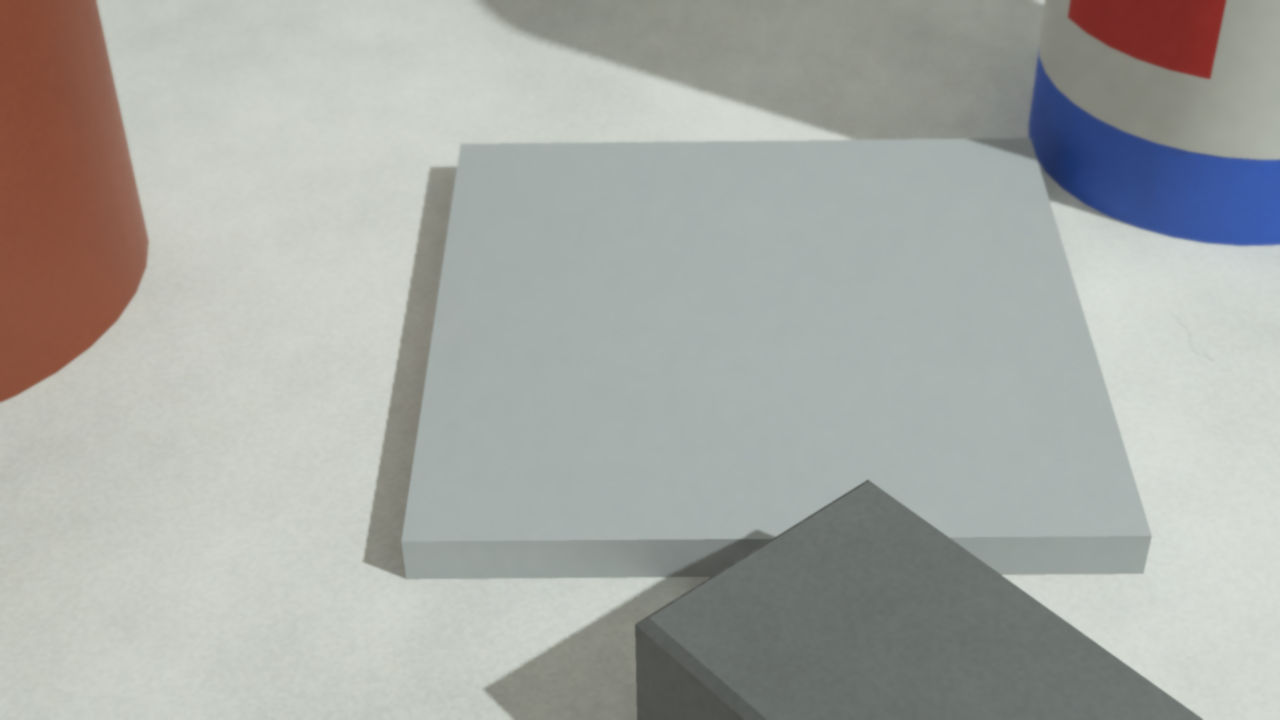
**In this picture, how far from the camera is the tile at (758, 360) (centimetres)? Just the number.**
24.2

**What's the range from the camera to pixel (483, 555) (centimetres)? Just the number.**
21.8

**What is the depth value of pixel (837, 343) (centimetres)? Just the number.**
24.5

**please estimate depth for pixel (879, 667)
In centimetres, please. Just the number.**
18.1

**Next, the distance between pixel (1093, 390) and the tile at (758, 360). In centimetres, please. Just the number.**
4.3

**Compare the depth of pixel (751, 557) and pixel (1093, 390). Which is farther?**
pixel (1093, 390)

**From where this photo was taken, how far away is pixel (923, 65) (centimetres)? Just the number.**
31.4

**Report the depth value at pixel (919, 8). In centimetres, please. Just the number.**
33.0

